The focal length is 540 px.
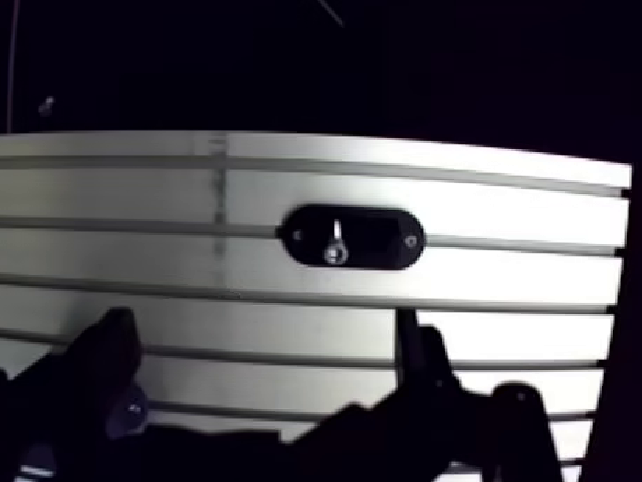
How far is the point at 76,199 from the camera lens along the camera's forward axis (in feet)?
1.303

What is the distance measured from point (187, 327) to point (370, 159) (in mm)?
192

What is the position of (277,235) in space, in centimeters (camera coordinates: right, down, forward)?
(-3.3, -0.4, 40.7)

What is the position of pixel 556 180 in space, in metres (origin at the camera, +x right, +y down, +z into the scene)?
(0.186, -0.049, 0.394)

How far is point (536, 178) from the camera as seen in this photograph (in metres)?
0.394

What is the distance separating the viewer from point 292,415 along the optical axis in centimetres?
42.6

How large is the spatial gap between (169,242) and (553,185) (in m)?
0.304

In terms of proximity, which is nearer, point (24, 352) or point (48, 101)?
point (48, 101)

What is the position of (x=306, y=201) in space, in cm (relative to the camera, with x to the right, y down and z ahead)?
(-1.1, -2.9, 39.6)

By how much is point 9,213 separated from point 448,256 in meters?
0.365

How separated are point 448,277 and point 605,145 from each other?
0.274 metres

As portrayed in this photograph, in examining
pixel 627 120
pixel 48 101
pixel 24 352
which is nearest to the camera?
pixel 48 101

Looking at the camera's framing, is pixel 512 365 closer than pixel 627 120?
Yes

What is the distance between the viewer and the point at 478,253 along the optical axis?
0.399m

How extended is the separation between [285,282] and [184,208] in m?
0.095

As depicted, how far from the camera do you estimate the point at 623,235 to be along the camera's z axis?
393 millimetres

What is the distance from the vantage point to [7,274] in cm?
41.3

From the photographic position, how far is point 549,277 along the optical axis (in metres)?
0.400

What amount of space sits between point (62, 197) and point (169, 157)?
98 mm

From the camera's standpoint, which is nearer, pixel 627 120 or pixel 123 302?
pixel 123 302

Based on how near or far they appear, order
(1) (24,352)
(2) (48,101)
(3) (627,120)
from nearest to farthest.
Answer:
(2) (48,101) → (1) (24,352) → (3) (627,120)

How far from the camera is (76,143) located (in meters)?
0.391

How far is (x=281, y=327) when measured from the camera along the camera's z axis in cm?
41.0
